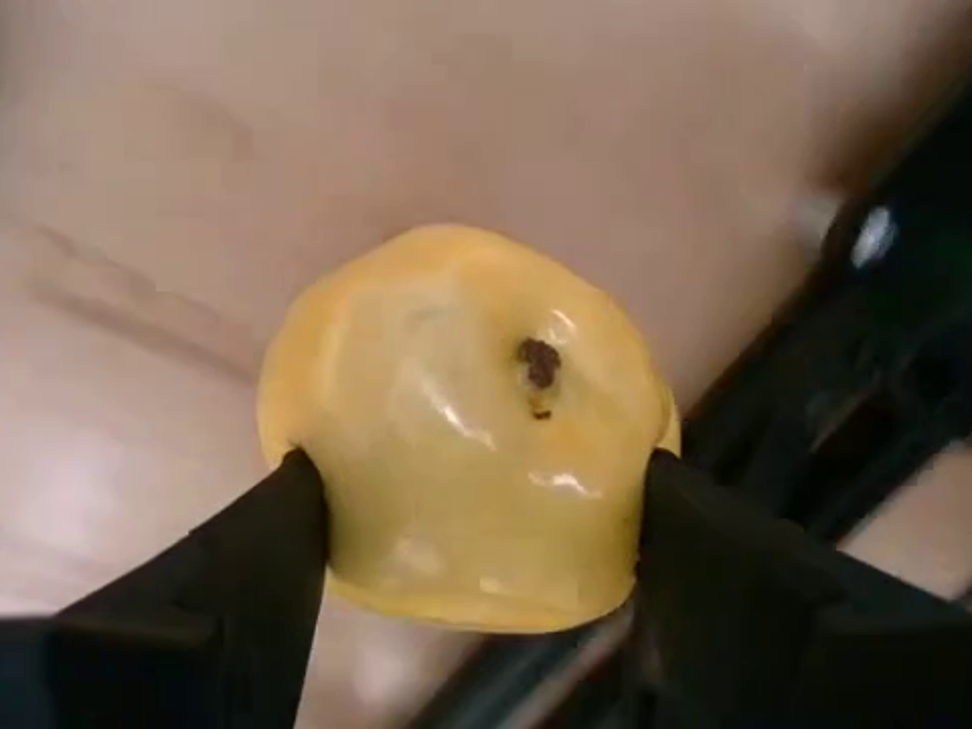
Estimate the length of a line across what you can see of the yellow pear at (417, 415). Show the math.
True span ≈ 6.2 cm
Opposite edges: (263, 365), (640, 489)
Apparent span = √((640 - 263)² + (489 - 365)²) = 397 px
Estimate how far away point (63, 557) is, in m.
0.207
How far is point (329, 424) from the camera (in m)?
0.092
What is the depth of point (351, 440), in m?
0.090
